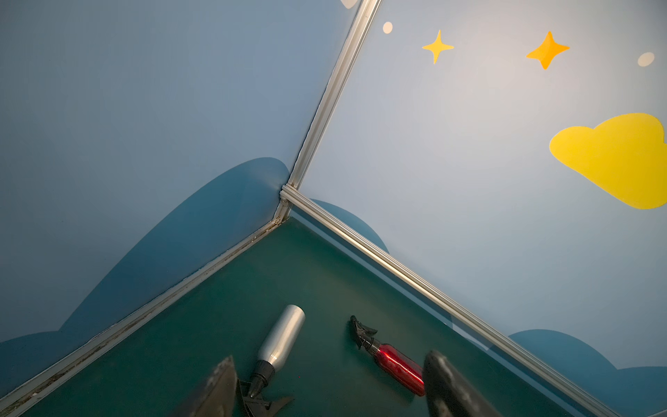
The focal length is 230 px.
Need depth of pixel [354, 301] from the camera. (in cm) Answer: ~60 cm
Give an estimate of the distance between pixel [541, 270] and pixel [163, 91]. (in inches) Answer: ~33 in
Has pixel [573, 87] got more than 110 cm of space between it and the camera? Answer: No
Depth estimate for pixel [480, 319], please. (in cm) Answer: ~68 cm
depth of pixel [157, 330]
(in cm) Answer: ~35 cm
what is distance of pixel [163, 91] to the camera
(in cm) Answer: ~25 cm
